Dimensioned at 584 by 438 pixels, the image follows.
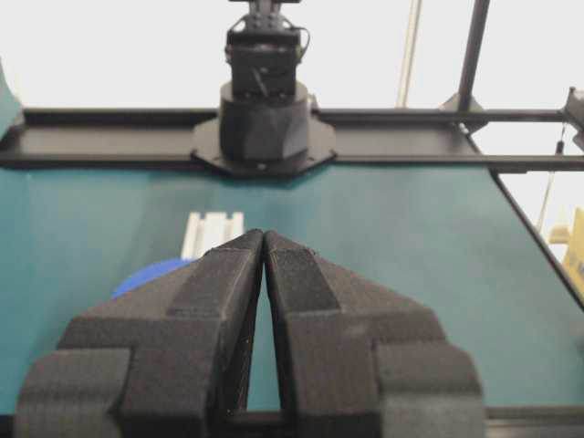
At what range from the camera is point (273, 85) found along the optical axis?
77.8 cm

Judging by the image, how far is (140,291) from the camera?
11.2 centimetres

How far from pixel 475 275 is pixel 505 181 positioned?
29.0cm

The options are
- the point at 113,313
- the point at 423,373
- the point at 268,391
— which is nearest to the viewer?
the point at 423,373

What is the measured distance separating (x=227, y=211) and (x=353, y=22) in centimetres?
79.6

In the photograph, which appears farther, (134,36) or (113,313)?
(134,36)

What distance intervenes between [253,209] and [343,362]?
0.661 meters

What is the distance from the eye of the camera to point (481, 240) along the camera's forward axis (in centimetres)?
69.3

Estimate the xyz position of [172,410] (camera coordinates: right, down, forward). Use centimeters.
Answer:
(-1.5, 2.6, 7.8)

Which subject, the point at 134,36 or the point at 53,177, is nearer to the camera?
the point at 53,177

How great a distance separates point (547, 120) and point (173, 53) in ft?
2.624

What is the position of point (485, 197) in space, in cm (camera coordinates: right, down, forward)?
(27.5, -2.3, 77.8)

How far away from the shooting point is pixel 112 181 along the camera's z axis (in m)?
0.803

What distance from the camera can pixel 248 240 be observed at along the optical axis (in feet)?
0.489

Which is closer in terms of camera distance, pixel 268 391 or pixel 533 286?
pixel 268 391

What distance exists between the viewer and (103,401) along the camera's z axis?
0.252 ft

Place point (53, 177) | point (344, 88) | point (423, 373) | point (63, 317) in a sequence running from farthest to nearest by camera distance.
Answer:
point (344, 88), point (53, 177), point (63, 317), point (423, 373)

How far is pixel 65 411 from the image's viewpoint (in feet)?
0.248

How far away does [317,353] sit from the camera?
3.47 inches

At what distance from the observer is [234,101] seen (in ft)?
2.573

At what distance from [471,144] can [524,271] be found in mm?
322

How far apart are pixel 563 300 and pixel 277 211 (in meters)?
0.343

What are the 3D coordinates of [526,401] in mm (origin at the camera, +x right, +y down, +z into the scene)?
(208, 159, 490)
